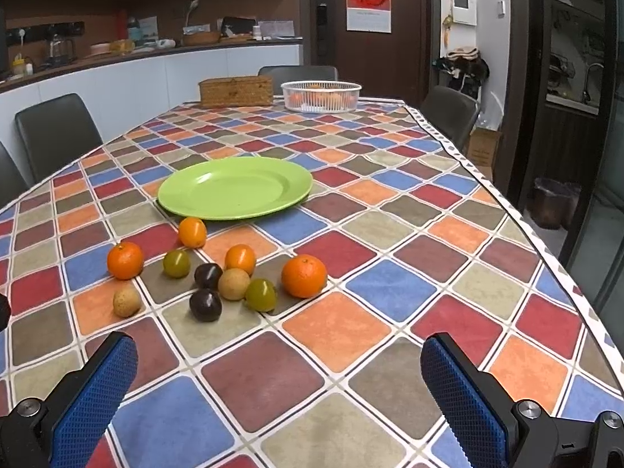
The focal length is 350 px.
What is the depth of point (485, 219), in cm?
41.9
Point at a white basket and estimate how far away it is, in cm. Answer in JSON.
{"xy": [322, 97], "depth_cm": 96.2}
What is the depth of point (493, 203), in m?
0.456
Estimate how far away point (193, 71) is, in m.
2.077
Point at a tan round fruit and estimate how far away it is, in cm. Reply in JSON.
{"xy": [234, 281], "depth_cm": 29.4}
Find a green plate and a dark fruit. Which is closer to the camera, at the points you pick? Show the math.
Green plate: pixel (244, 186), depth ≈ 51.1 cm
Dark fruit: pixel (203, 301), depth ≈ 27.8 cm
Comparison: 27.8 < 51.1
Closer to the camera: dark fruit
